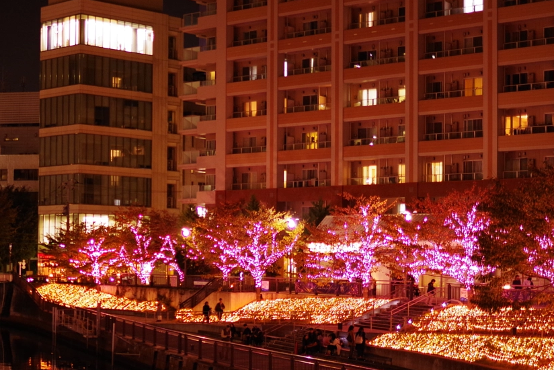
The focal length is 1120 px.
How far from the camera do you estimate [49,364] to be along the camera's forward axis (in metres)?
59.2

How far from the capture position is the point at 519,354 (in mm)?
40111

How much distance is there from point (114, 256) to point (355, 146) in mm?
18511

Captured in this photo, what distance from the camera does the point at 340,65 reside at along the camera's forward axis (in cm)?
7987

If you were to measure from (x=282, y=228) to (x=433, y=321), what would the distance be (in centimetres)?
2171

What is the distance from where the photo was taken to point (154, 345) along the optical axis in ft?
172

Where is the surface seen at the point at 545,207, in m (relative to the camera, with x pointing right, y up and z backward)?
(10.08, -0.89, -43.95)

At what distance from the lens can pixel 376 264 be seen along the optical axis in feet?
223

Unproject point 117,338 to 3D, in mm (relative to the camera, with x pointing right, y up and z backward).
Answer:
(-8319, -8006, -57742)

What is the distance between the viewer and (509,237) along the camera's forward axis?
150 feet

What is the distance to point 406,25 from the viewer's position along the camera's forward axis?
77.7 metres

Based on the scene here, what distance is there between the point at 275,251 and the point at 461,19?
65.6ft

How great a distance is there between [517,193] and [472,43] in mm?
27952

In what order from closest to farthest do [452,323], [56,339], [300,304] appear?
1. [452,323]
2. [300,304]
3. [56,339]

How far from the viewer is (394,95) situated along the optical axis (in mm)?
78631

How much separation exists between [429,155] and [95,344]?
2649 centimetres

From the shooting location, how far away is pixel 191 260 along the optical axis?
76585mm

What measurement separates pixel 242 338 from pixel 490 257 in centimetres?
1273

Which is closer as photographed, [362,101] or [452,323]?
[452,323]

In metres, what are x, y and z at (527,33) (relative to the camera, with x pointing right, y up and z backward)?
(15.55, 9.45, -73.26)

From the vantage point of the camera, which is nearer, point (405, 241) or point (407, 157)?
point (405, 241)

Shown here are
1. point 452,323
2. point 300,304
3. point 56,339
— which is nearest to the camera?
point 452,323

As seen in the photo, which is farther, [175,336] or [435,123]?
[435,123]
